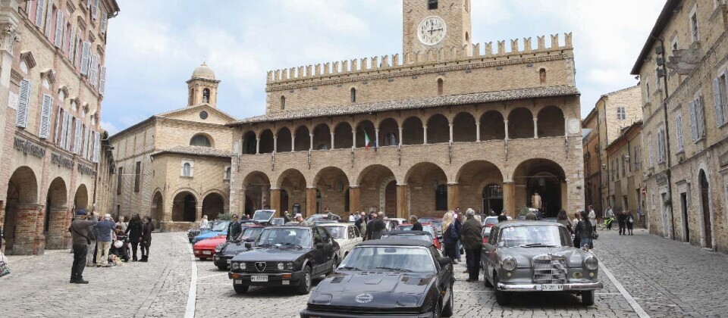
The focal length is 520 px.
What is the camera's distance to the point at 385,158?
3362 centimetres

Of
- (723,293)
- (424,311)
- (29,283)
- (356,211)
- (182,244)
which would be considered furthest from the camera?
(356,211)

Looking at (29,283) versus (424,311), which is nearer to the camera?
(424,311)

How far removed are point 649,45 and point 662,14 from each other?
3570 millimetres

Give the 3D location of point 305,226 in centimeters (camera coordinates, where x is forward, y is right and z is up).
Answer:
(1137, -129, -149)

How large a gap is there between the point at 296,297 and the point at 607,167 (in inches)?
1498

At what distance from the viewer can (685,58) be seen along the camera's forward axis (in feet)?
50.6

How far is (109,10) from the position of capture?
26.4 m

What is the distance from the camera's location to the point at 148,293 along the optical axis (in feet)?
33.4

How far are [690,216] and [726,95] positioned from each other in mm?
5955

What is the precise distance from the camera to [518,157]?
30.1 m

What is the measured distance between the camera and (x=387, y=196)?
36.8m

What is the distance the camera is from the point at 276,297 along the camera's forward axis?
979 centimetres

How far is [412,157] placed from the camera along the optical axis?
32.8 metres

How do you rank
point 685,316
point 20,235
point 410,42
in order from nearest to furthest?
point 685,316
point 20,235
point 410,42

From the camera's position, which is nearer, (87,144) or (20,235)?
(20,235)

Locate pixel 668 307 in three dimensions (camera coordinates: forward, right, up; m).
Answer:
(8.37, 4.92, -2.40)

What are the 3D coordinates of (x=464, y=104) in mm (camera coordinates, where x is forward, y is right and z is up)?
(31547, 6121, 3349)

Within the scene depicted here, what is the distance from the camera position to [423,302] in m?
5.82

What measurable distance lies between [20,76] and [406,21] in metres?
29.7

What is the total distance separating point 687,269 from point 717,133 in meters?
5.31

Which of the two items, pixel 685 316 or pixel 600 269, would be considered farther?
pixel 600 269

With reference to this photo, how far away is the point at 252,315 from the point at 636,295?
685 centimetres
